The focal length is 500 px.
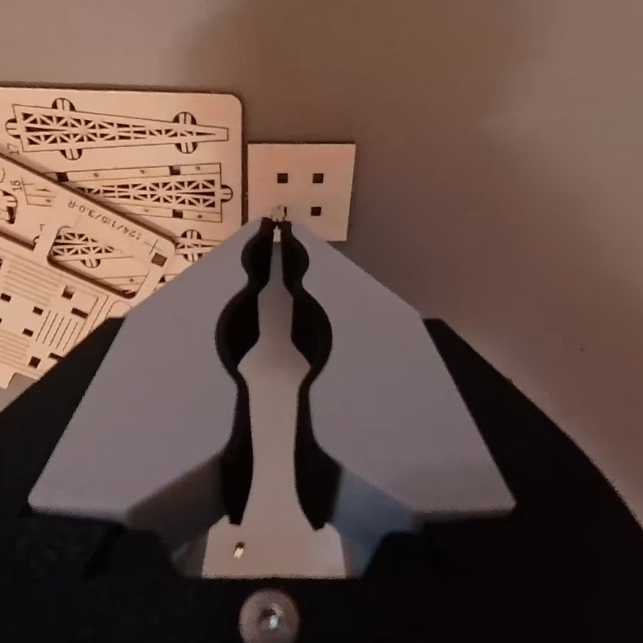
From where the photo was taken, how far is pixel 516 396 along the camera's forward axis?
86 millimetres

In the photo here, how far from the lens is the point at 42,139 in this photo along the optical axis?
132mm

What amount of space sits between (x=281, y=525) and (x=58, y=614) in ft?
0.718

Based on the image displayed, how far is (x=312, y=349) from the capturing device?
103 millimetres

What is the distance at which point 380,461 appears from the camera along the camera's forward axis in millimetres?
74

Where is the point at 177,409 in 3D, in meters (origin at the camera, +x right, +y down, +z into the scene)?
(-0.023, 0.013, 0.078)

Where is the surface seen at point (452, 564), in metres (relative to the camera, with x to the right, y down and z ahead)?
(0.015, 0.028, 0.064)

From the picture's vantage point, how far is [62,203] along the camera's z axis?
0.140 metres

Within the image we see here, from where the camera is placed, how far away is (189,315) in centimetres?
9.6

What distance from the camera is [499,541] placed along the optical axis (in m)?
0.066

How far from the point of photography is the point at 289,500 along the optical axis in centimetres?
24.8

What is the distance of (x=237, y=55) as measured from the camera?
0.129 m

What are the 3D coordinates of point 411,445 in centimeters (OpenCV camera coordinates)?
(1.2, 1.8, 7.6)
